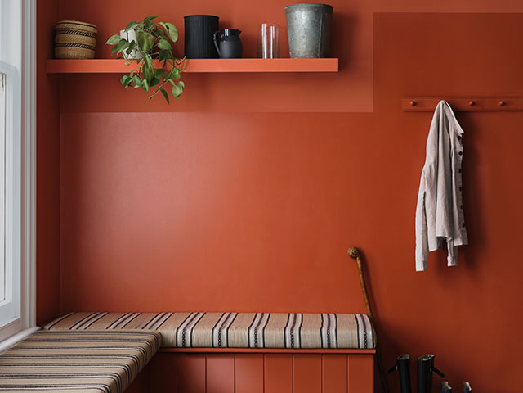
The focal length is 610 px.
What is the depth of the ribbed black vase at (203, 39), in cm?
301.4
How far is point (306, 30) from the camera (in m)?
2.938
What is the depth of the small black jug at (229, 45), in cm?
297.9
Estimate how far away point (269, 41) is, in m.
3.031
